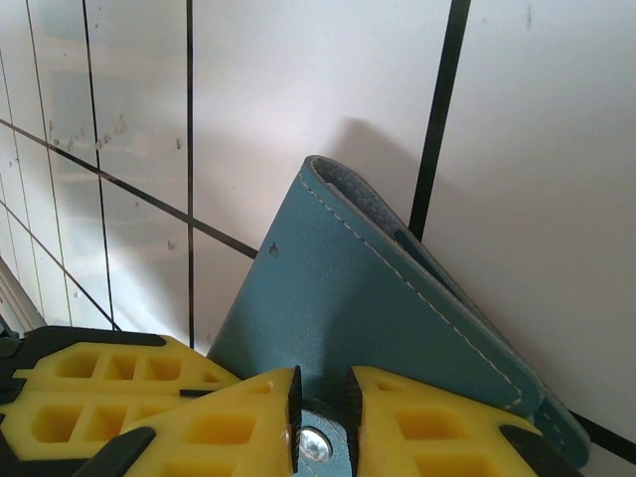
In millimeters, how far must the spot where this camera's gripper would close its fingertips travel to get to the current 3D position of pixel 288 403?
19

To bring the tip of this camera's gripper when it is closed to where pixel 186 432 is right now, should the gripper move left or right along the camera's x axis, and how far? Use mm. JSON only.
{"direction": "left", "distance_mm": 24}

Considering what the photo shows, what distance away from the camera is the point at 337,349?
92 millimetres

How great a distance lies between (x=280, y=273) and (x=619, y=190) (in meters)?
0.071

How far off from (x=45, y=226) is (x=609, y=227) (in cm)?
39.1

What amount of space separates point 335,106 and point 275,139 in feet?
0.081

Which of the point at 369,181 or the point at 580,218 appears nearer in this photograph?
the point at 580,218

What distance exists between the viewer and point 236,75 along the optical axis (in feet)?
0.408

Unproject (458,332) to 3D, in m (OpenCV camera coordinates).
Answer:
(0.026, 0.017, 0.072)

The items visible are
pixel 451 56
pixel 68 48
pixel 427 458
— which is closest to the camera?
pixel 427 458

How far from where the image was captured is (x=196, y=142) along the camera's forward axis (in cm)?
14.8

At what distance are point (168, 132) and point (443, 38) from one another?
4.70 inches

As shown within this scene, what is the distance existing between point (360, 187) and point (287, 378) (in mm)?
46

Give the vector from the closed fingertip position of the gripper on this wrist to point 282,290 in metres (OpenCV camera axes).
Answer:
(-0.011, -0.022, 0.007)

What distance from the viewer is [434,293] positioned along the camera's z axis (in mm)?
74

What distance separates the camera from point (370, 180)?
0.097 meters

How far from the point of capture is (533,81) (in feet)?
0.227

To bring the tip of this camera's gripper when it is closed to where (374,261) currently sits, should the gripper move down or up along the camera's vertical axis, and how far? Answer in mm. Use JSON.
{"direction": "up", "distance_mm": 30}

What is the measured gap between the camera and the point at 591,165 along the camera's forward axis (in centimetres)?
6.6

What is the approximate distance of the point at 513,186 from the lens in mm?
75

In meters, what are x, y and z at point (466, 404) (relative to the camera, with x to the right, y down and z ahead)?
(0.027, 0.029, 0.069)

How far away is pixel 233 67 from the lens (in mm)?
125

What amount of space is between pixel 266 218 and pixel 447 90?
0.068 meters

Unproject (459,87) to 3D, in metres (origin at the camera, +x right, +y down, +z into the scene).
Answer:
(0.028, -0.031, 0.078)

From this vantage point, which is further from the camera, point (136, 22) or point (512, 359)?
point (136, 22)

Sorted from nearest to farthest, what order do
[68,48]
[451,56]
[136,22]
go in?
[451,56] < [136,22] < [68,48]

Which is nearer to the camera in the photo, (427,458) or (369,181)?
(427,458)
